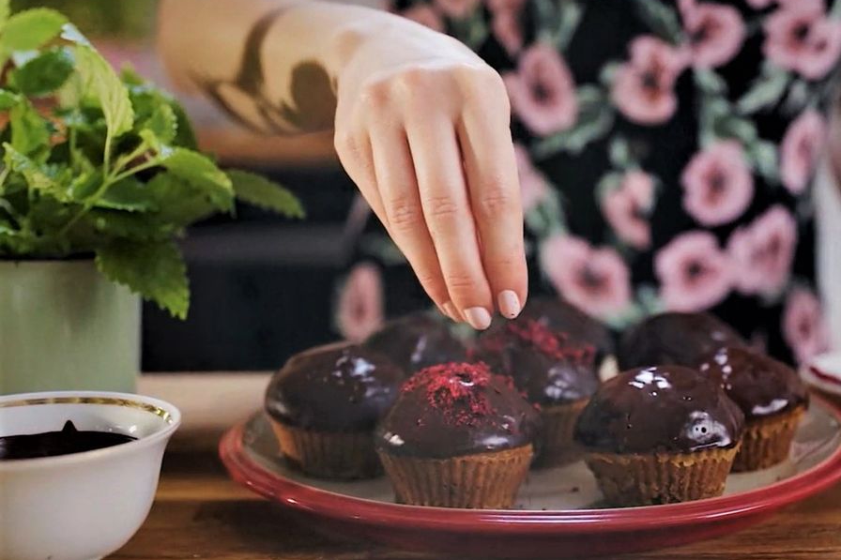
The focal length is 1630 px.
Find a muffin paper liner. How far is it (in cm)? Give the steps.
Position in the image: (660, 476)
Edges: (595, 478), (730, 471)
Size in pixels = √((730 - 595)² + (478 - 471)²) = 135 px
Real size ≈ 5.9 cm
Depth = focal length · real size / size in pixels = 1630 · 5.9 / 135 = 71.2 cm
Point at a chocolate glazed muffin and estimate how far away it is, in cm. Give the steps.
Position in the image: (660, 437)
Edges: (579, 441), (741, 430)
Size in pixels = √((741 - 579)² + (441 - 430)²) = 162 px
Real size ≈ 7.2 cm
Depth = focal length · real size / size in pixels = 1630 · 7.2 / 162 = 72.4 cm
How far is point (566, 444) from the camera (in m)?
0.759
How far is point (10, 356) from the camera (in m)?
0.758
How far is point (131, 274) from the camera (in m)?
0.747
